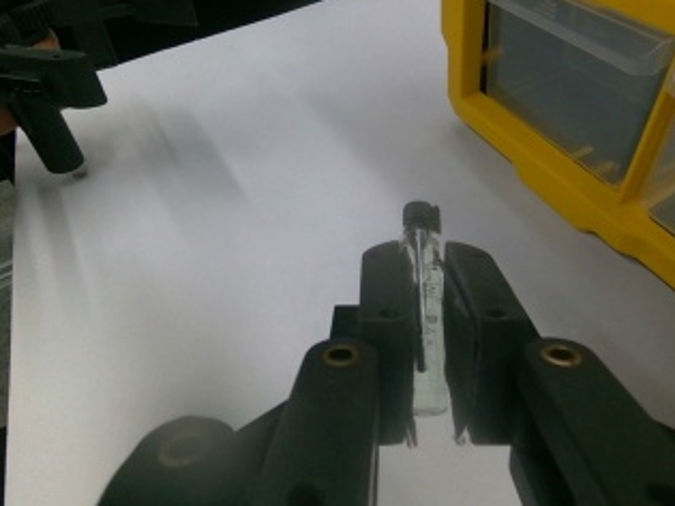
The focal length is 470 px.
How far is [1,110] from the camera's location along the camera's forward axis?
31.0cm

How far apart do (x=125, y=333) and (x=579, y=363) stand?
9.34 inches

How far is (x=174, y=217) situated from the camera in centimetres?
30.2

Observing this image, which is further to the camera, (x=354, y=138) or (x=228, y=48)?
(x=228, y=48)

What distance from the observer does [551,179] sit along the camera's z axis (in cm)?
24.0

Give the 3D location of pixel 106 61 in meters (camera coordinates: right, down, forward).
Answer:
(-0.147, -0.123, 0.310)

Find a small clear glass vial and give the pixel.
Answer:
[423, 307]

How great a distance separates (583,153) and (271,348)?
0.189 meters

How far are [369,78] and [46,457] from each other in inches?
12.45

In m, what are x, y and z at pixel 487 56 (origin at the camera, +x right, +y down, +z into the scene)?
(0.090, -0.118, 0.272)

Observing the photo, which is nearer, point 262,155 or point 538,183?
point 538,183

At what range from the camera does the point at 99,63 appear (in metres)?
0.311

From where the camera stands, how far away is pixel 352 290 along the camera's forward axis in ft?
0.794

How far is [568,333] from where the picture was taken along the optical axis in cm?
20.5

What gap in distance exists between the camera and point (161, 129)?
369 millimetres

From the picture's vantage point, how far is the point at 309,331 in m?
0.231

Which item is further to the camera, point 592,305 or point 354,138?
point 354,138

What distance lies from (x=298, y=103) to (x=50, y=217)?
0.188 metres
